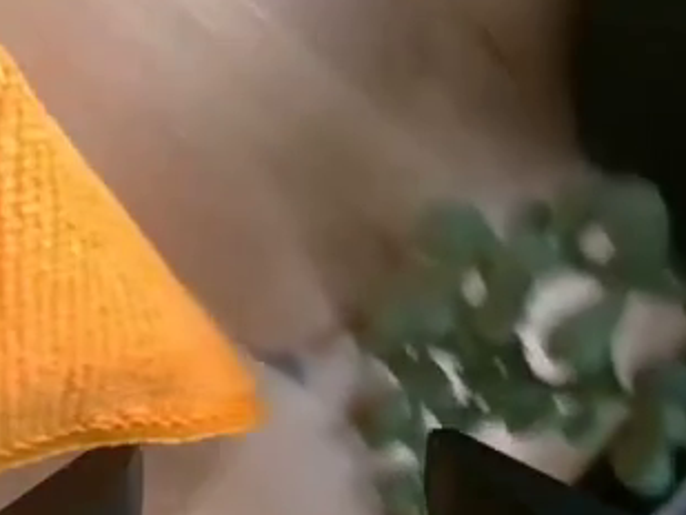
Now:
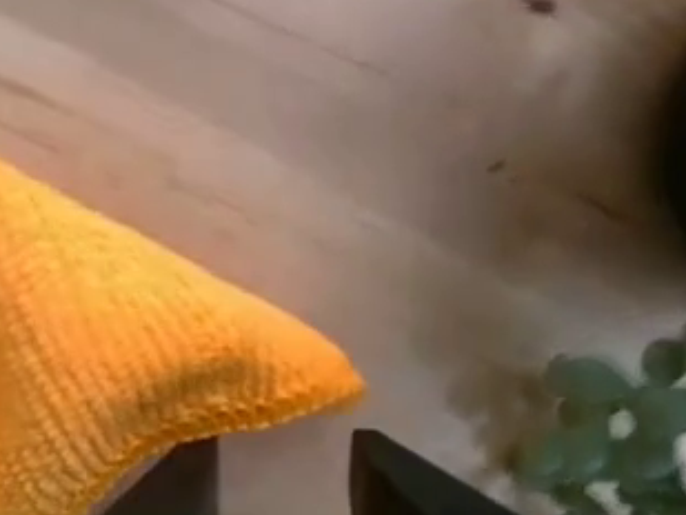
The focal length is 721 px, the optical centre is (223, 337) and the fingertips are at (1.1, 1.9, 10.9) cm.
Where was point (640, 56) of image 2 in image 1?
out of view
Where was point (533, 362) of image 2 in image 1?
[399, 215]
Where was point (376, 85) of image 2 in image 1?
out of view
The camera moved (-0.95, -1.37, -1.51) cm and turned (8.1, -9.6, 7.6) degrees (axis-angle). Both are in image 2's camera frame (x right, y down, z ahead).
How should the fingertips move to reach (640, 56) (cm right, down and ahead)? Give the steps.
Match in image 1: out of view, so can't triangulate
Depth by eye ≈ 12.3 cm
Right of the camera = (x - centre x) · depth / focal length = (640 - 223) · 12.3 / 721 = 7.1 cm
Down from the camera = (y - centre y) · depth / focal length = (56 - 337) · 12.3 / 721 = -4.8 cm
From the fingertips = (right, down, depth) - fingertips = (7.1, -4.8, 12.3) - (1.1, 1.9, 10.9) = (6.0, -6.7, 1.4) cm
Between the fingers? no
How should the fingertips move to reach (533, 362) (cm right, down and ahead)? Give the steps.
Match in image 1: (399, 215)
Lens distortion: small
With the camera's turn undone = (399, 215) rotated by (-8.1, 9.6, -7.6) degrees = (517, 283)
Parallax in y = 283 - 362 = -79 px
Pixels from centre = 283 - 337 = -54 px
Depth = (focal length · move down - pixels from centre · move ahead) / parallax = (721 · (-1.37) - (-54) · (-1.51)) / (-79) = (-987.77 - 81.54) / (-79) = -1069.31 / (-79) = 13.5 cm
Right of the camera = (x - centre x) · depth / focal length = (533 - 223) · 13.5 / 721 = 5.8 cm
Down from the camera = (y - centre y) · depth / focal length = (362 - 337) · 13.5 / 721 = 0.5 cm
From the fingertips = (right, down, depth) - fingertips = (5.8, 0.5, 13.5) - (1.1, 1.9, 10.9) = (4.7, -1.4, 2.6) cm
Between the fingers? no
